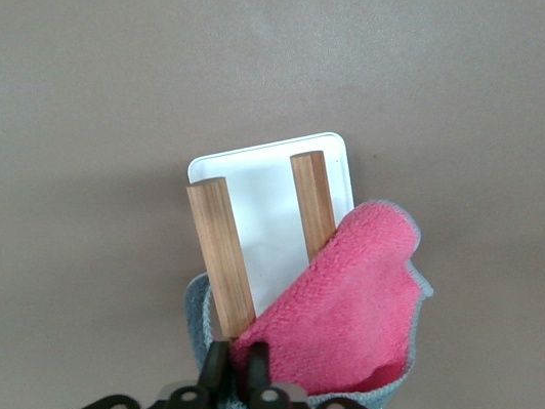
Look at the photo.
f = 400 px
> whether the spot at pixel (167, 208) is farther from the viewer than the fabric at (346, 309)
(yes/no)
Yes.
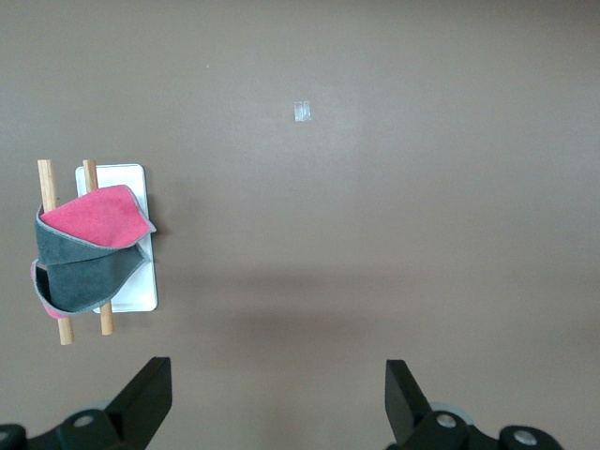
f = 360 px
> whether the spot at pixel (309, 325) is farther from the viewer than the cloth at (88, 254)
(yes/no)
Yes.
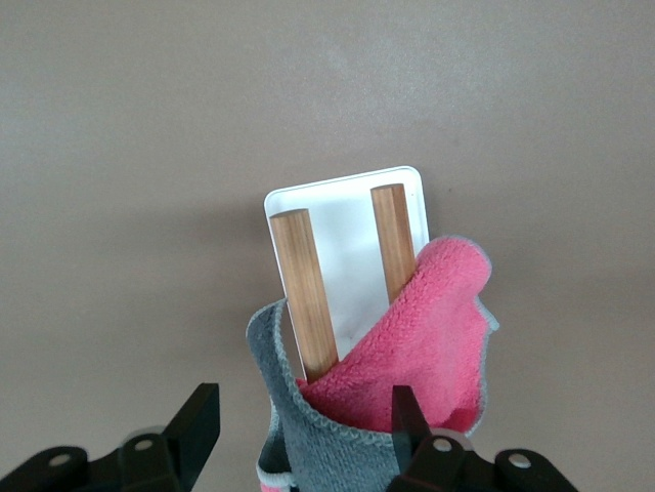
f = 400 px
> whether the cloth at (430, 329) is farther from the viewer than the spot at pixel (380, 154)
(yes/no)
No.
